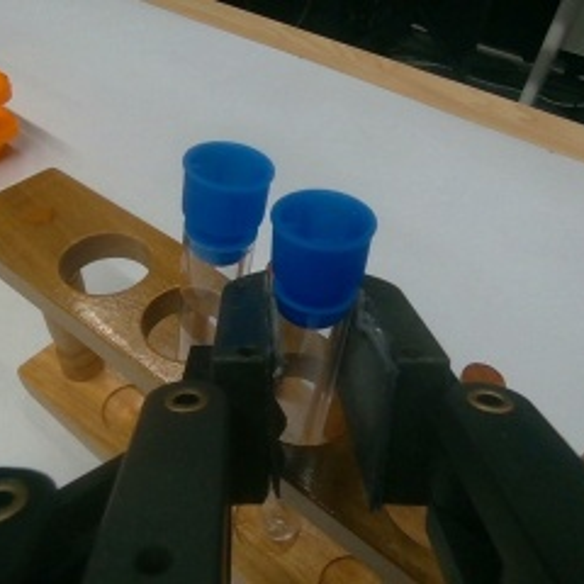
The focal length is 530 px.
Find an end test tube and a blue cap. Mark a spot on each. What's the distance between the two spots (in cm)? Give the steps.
End test tube: pixel (227, 171), depth ≈ 8.0 cm
Blue cap: pixel (324, 225), depth ≈ 7.3 cm
Difference in the image plane ≈ 1.7 cm
Depth difference = 8.0 − 7.3 = 0.7 cm
Distance = √(difference in the image plane² + depth difference²) = √(1.7² + 0.7²) = 1.8 cm
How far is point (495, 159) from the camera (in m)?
0.332
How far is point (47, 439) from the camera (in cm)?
18.9
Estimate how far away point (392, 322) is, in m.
0.079
